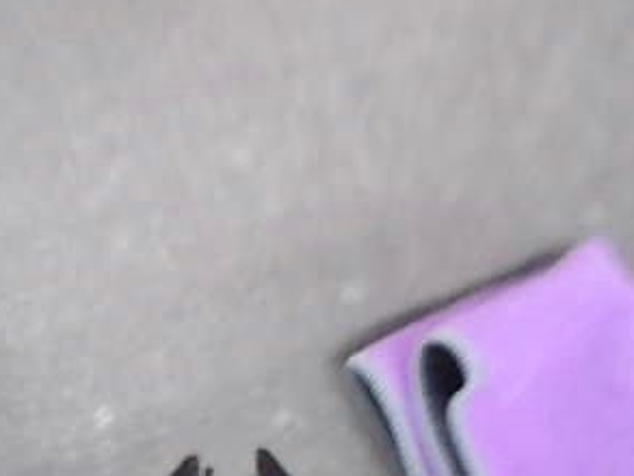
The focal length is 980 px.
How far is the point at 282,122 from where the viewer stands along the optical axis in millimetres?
497

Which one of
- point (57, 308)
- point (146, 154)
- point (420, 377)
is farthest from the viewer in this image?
point (146, 154)

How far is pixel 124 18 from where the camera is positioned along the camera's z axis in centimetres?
51.4

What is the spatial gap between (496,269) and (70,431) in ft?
0.692

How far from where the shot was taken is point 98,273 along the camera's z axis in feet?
1.463

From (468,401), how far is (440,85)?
177 mm

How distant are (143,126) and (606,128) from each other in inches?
9.28

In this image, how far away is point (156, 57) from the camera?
1.657 ft

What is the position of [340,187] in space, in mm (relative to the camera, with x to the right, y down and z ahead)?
(12, -25, 484)

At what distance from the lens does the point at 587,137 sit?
51.6 centimetres

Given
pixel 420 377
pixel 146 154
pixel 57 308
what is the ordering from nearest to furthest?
1. pixel 420 377
2. pixel 57 308
3. pixel 146 154

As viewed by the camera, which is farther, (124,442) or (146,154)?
(146,154)

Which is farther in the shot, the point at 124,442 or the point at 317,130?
the point at 317,130

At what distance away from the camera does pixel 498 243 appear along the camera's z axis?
481 mm

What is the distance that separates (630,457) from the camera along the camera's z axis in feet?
1.402

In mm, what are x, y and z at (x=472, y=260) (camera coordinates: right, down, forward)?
(73, 11, 475)

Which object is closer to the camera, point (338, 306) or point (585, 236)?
point (338, 306)

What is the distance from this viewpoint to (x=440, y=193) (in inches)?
19.28

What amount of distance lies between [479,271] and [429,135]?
78 mm

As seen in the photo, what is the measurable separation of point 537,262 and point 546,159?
6.0 centimetres

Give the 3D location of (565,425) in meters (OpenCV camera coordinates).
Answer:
(0.106, 0.080, 0.432)

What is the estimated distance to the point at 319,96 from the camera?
507 mm
